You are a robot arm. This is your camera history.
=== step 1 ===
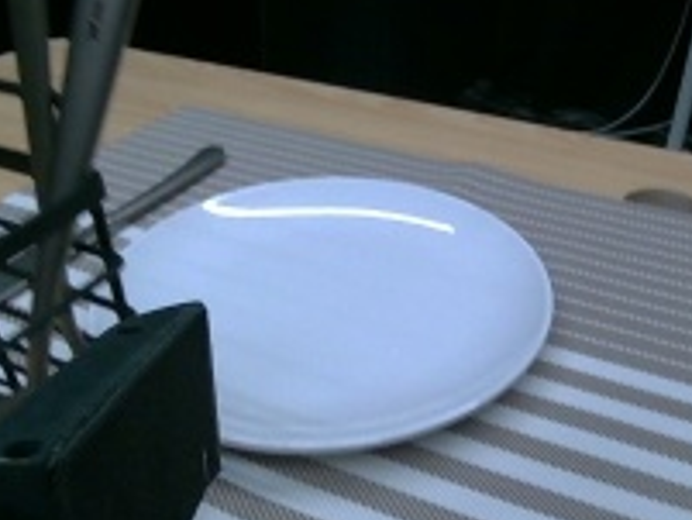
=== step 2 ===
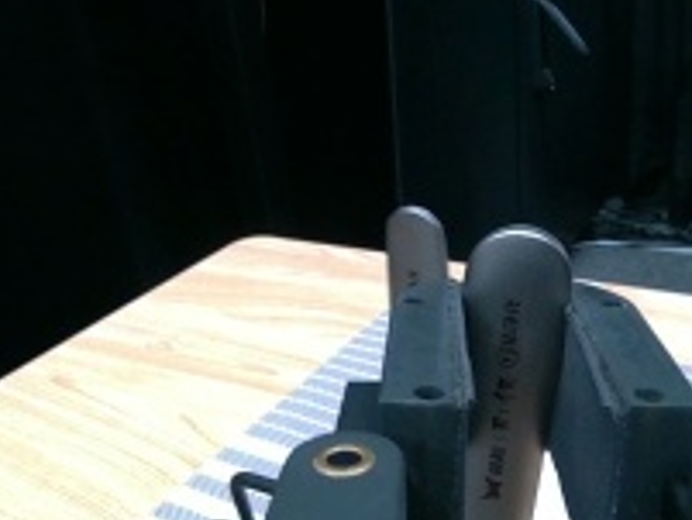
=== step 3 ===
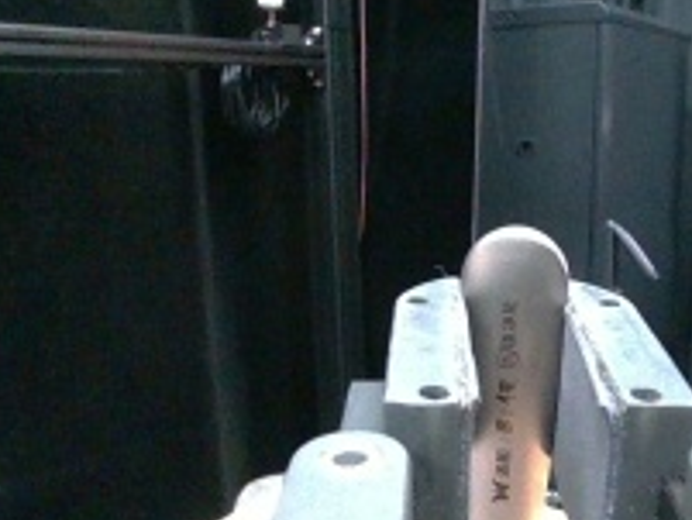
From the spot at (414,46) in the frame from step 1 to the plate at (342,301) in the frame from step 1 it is 58.1 in.
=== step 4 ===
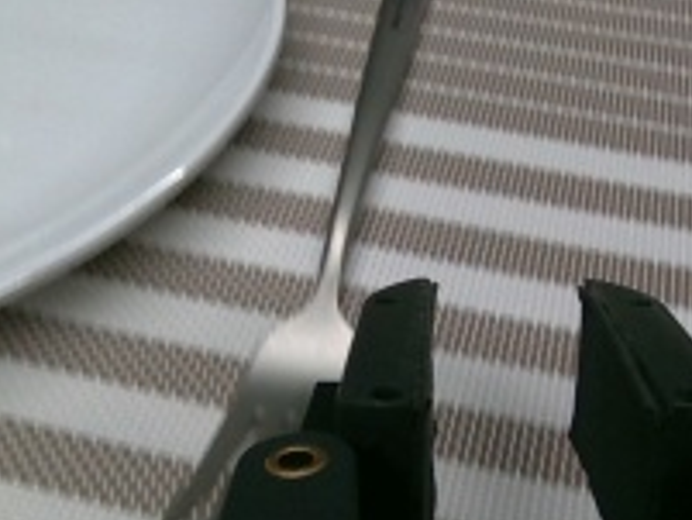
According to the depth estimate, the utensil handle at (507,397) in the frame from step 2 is 3.8 in from the camera.
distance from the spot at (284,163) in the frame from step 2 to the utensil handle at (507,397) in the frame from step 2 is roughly 60.2 in
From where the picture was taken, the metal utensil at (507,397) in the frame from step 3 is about 3.8 in away.
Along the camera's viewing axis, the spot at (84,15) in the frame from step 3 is 50.2 in out.
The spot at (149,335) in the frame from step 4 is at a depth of 6.2 in.
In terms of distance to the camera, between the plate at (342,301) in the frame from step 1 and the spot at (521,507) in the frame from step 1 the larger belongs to the plate at (342,301) in the frame from step 1.
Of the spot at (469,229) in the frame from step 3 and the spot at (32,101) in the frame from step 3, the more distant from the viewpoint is the spot at (469,229) in the frame from step 3.
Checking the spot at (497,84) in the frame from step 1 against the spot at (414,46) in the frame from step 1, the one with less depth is the spot at (414,46) in the frame from step 1.
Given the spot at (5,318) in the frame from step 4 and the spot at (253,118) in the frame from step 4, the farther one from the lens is the spot at (253,118) in the frame from step 4.
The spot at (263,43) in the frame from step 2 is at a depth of 59.3 in.
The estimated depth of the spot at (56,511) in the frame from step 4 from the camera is 5.4 in.
